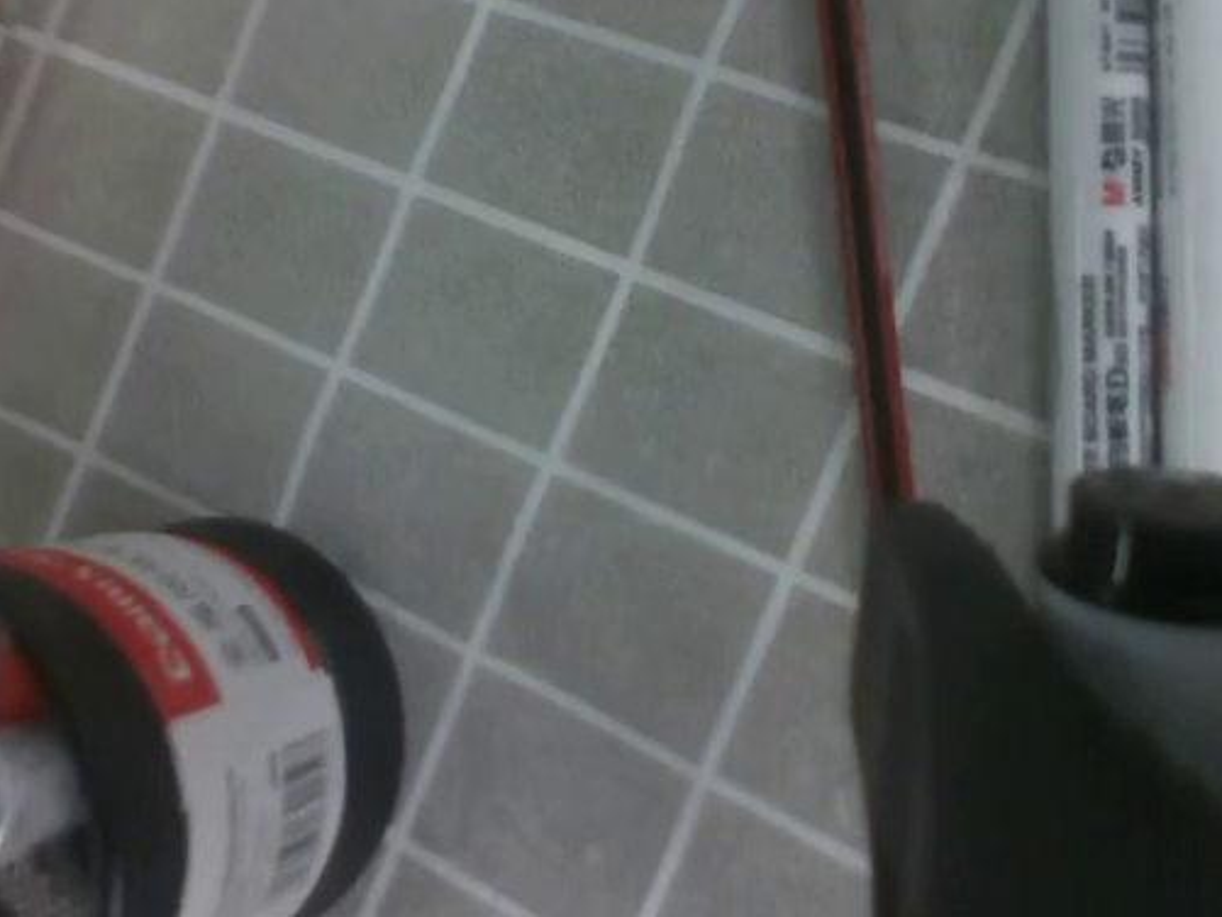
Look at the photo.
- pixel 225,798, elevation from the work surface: 2.7 inches.
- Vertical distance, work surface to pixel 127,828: 3.6 inches.
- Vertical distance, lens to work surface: 10.4 inches.
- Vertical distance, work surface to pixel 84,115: 0.0 inches.
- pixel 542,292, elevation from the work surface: 0.0 inches.
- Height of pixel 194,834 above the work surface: 3.0 inches.
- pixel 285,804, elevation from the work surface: 2.0 inches.
